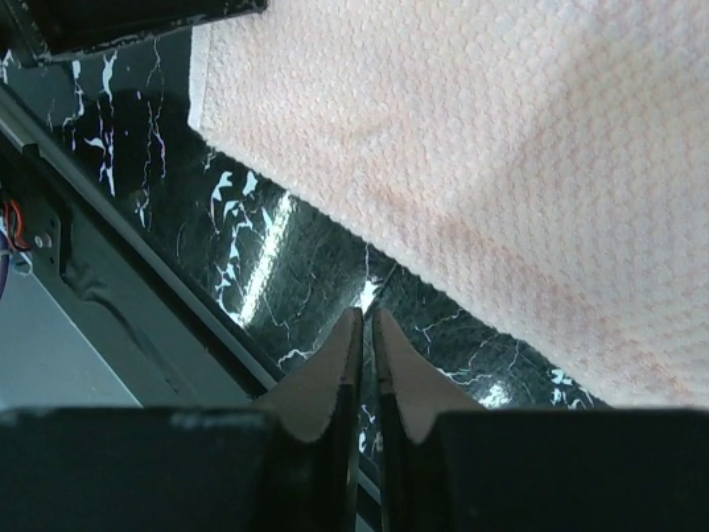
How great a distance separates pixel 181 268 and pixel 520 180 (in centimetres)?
22.8

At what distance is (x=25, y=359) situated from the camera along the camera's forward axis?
573mm

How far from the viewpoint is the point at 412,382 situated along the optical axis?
9.2 cm

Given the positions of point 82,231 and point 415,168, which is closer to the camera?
point 415,168

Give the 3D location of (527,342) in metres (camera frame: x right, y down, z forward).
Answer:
(0.060, 0.026, 0.177)

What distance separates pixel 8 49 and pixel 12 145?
0.931ft

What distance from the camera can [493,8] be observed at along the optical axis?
0.15 metres

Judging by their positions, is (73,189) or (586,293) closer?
(586,293)

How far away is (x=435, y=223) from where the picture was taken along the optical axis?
185mm

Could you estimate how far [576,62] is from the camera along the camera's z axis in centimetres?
14.0

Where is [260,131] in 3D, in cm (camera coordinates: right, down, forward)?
(-4.1, -5.9, 22.7)

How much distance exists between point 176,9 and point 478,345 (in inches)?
6.65

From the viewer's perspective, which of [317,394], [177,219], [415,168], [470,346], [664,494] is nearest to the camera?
[664,494]

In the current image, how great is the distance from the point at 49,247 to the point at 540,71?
398 mm

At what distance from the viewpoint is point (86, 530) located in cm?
3.1

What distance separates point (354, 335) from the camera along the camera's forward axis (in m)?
0.12

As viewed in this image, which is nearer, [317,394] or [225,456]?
[225,456]

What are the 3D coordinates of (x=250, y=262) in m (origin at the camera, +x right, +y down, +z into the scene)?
(-0.055, -0.002, 0.278)

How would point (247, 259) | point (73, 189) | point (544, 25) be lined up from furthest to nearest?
point (73, 189) > point (247, 259) > point (544, 25)

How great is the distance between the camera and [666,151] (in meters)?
0.14

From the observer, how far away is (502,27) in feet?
0.49

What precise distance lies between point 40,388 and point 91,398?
0.14 m

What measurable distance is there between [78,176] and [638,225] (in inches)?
14.05
